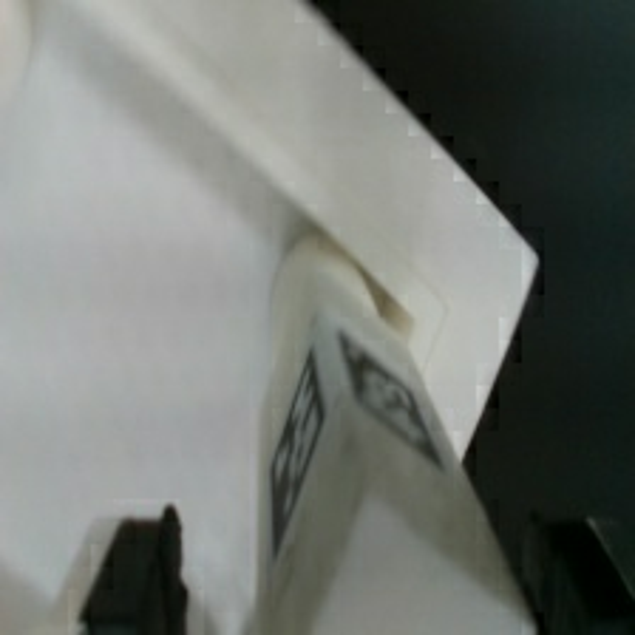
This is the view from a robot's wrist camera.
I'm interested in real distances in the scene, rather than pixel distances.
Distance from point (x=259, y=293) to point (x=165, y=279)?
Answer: around 3.0 cm
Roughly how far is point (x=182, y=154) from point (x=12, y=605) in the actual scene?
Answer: around 11.2 cm
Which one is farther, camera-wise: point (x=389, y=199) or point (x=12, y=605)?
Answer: point (x=12, y=605)
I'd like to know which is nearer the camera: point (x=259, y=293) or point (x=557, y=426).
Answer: point (x=259, y=293)
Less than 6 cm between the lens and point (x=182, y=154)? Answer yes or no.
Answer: no
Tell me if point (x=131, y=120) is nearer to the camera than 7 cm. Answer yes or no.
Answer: no
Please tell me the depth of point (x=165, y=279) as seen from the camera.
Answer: around 14.6 cm
